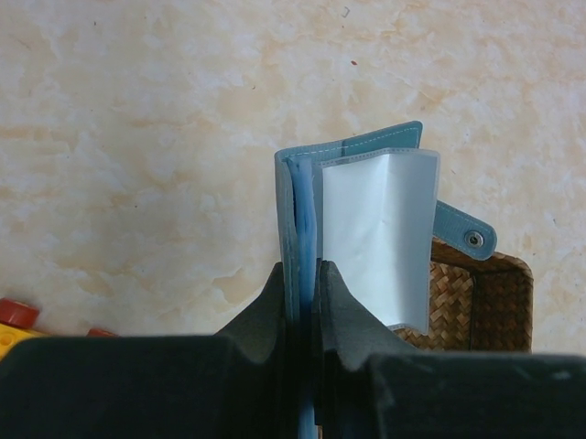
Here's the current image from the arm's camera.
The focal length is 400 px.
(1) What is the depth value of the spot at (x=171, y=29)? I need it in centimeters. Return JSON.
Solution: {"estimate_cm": 38.7}
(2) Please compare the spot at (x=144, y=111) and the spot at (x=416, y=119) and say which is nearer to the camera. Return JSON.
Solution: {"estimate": "spot at (x=144, y=111)"}
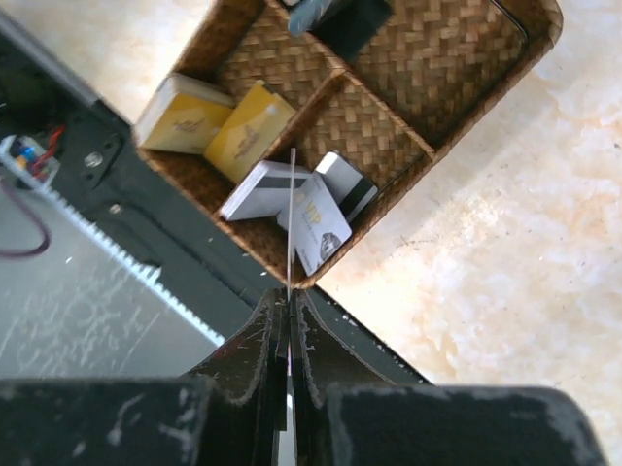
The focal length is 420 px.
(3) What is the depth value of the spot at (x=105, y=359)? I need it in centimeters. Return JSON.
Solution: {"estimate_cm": 49.5}
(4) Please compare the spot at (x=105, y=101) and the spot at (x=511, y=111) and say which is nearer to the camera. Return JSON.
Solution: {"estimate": "spot at (x=511, y=111)"}
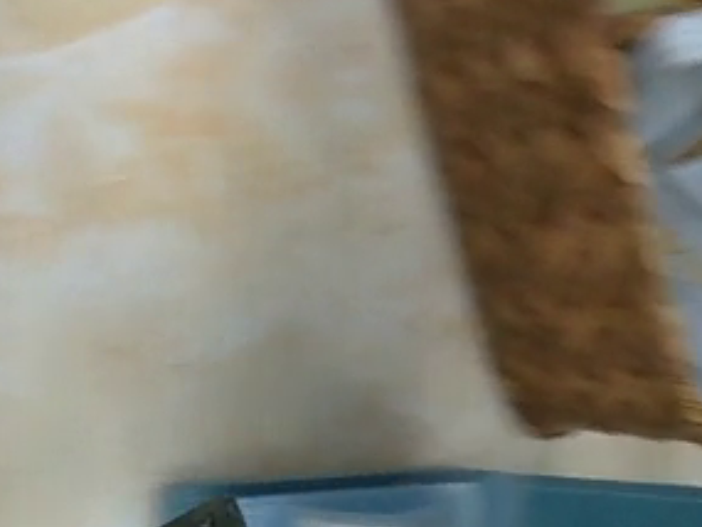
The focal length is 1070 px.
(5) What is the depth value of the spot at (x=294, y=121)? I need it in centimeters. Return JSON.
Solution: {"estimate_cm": 26.6}
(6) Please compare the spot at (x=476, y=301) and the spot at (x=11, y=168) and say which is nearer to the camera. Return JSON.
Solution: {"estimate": "spot at (x=11, y=168)"}
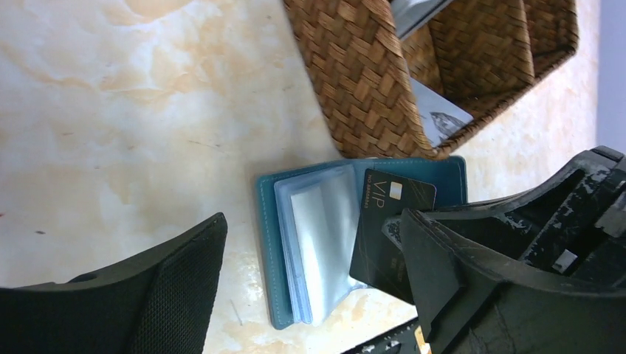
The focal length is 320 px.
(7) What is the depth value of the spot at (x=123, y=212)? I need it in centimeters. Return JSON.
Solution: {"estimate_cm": 15.8}
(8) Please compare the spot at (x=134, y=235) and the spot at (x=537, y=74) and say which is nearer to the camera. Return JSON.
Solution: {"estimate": "spot at (x=134, y=235)"}
